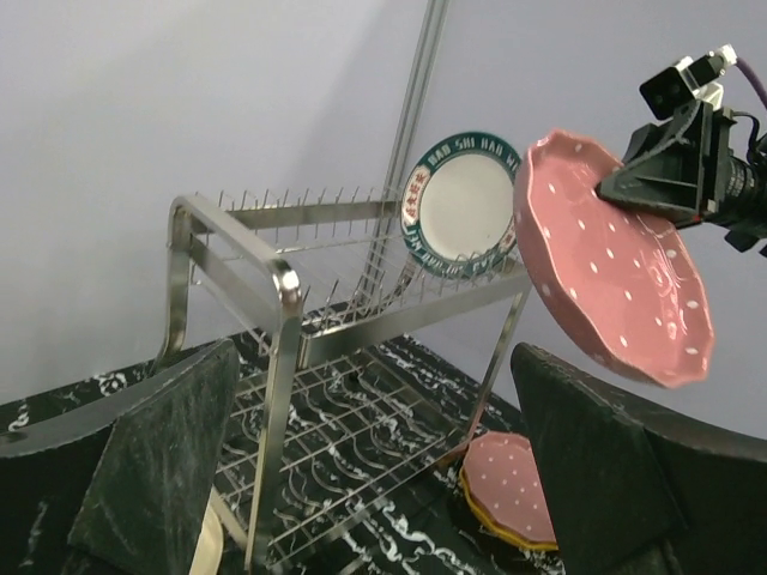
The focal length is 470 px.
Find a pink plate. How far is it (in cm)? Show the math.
Position in the image: (614, 274)
Edges: (531, 148), (687, 382)
Span in the image = sqrt((687 - 531)^2 + (382 - 148)^2) = 281 px
Real span: about 18.4 cm
Distance = focal length * real span / span in the image = 470 * 18.4 / 281 = 30.8 cm
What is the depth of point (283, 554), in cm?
57.7
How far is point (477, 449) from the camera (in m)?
0.74
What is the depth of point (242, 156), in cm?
77.2
